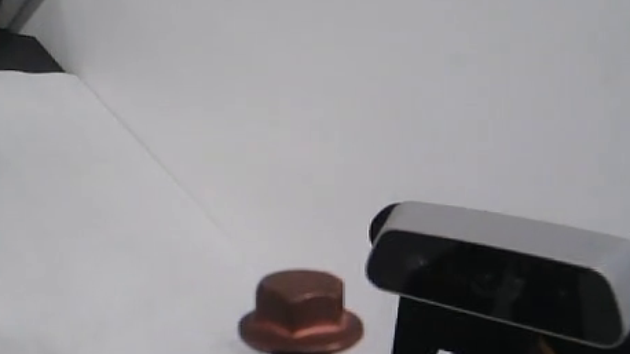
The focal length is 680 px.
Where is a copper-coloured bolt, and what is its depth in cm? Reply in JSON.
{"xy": [300, 314], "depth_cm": 10.1}
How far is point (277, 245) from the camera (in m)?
0.75
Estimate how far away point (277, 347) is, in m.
0.10
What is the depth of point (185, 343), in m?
0.59
